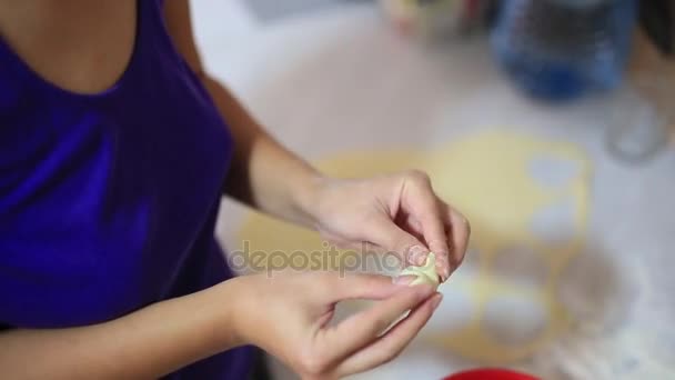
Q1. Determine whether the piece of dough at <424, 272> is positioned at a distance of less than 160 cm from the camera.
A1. yes

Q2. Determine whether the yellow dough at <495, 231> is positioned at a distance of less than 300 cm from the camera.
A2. yes

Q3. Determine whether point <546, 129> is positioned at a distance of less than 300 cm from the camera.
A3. yes

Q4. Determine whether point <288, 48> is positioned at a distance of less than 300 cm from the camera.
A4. yes

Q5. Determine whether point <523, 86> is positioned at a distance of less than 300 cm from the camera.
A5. yes

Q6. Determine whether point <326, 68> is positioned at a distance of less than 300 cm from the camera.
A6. yes

